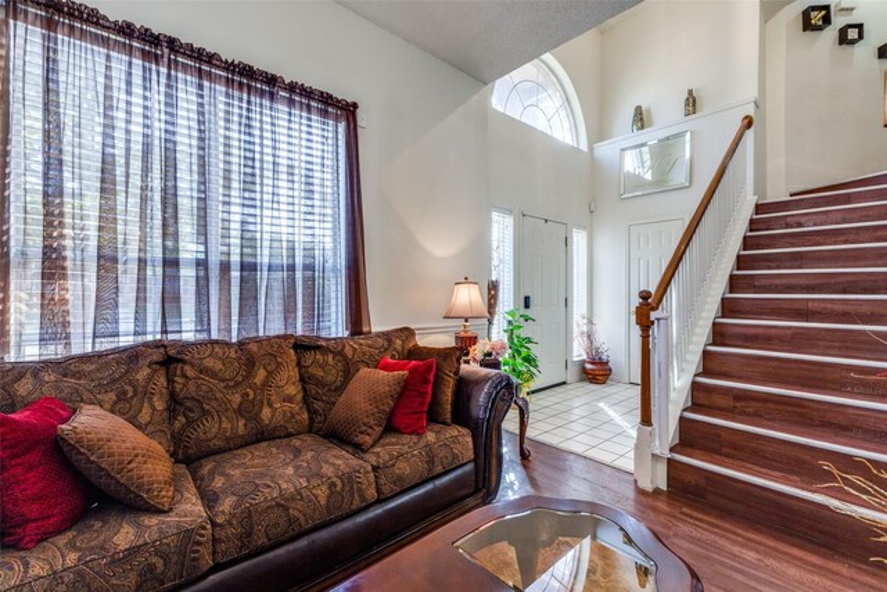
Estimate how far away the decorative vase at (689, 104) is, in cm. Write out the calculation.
Opposite edges: (690, 88), (690, 115)
True size: about 31.3 cm
Size in pixels = 115 - 88 = 27 px
Focal length: about 420 px
Distance from the camera = focal length * true size / size in pixels = 420 * 31.3 / 27 = 486.9 cm
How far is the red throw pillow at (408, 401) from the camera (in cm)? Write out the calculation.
Opposite edges: (406, 359), (406, 434)
True size: about 37.9 cm
Size in pixels = 434 - 359 = 75 px
Distance from the camera = focal length * true size / size in pixels = 420 * 37.9 / 75 = 212.2 cm
